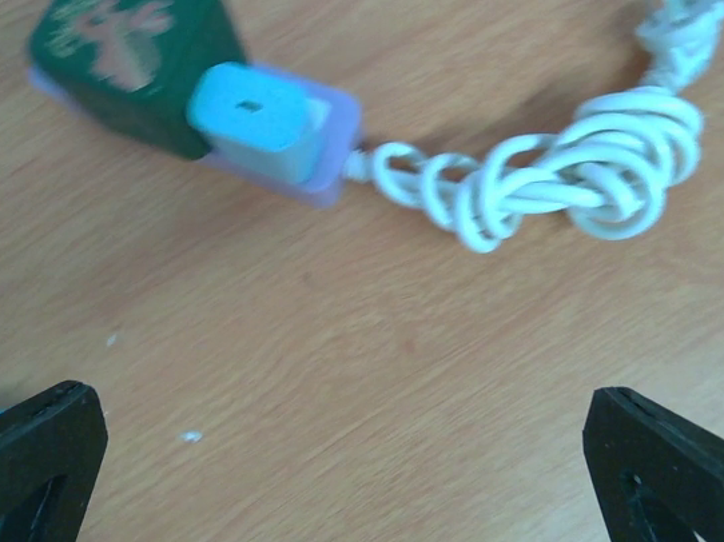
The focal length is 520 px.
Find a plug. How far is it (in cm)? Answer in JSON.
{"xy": [680, 31], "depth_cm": 22.4}
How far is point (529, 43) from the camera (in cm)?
26.3
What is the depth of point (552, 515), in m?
0.227
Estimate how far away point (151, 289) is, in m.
0.257
